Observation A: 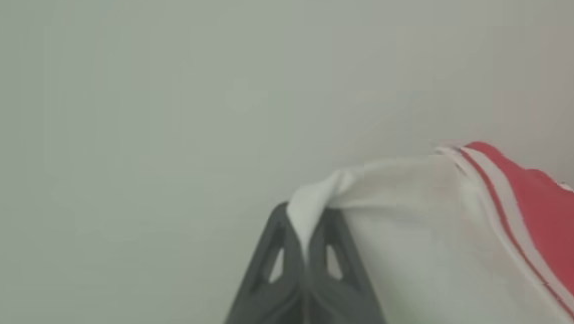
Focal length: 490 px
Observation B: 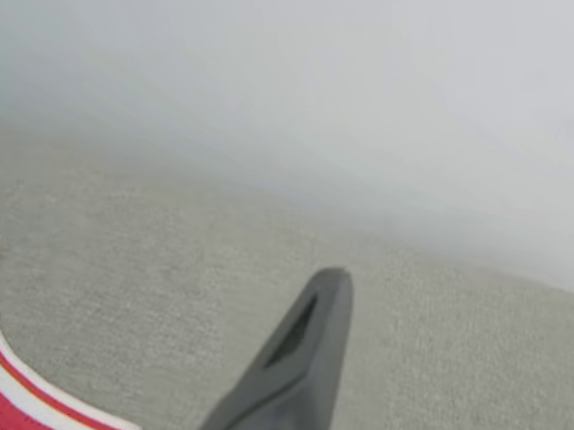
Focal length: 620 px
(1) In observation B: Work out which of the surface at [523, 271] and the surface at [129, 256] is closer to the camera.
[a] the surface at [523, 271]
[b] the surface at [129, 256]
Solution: b
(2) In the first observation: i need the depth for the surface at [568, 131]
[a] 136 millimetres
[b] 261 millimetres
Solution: b
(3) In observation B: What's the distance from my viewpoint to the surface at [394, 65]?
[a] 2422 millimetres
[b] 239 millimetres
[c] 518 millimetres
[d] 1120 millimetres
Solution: c
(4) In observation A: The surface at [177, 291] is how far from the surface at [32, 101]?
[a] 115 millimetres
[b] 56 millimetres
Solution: a
